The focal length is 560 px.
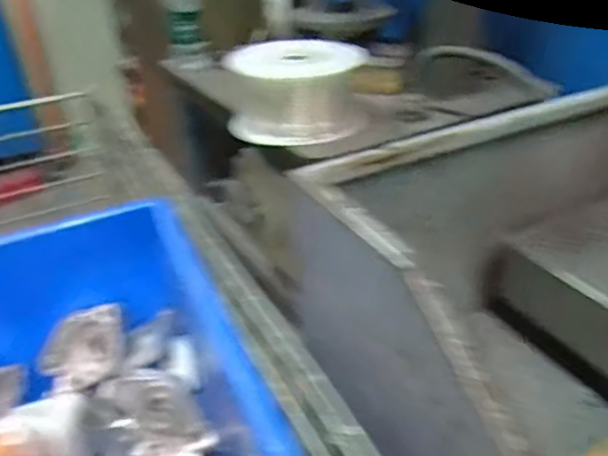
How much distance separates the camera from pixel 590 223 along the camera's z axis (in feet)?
1.96

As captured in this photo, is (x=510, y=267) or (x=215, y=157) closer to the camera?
(x=510, y=267)

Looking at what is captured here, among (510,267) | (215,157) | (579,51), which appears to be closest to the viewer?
(510,267)

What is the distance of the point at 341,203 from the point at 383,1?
54.36 inches

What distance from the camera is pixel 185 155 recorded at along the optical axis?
7.552 feet

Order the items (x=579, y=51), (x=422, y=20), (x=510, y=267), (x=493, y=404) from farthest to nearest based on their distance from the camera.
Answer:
(x=422, y=20)
(x=579, y=51)
(x=510, y=267)
(x=493, y=404)

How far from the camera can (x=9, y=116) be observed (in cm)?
96.6

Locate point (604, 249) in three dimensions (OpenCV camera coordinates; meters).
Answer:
(0.305, 0.022, 0.572)

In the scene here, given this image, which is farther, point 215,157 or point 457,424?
point 215,157

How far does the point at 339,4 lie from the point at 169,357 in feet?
4.25

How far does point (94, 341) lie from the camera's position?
625mm

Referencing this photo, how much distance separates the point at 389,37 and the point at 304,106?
0.55 m

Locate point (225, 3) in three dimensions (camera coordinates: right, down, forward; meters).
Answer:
(-0.296, -0.850, 2.141)

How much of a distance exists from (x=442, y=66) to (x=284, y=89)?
422 mm

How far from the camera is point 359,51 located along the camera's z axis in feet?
4.82

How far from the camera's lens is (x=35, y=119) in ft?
3.34

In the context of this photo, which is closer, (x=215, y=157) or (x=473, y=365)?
(x=473, y=365)

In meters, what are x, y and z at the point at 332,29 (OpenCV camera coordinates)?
(0.085, -0.597, 1.698)

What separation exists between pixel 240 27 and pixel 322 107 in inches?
39.21

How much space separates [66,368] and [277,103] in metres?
0.86

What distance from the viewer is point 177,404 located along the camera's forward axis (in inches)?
24.34

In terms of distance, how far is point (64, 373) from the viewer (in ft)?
2.06

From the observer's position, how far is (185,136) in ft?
7.27
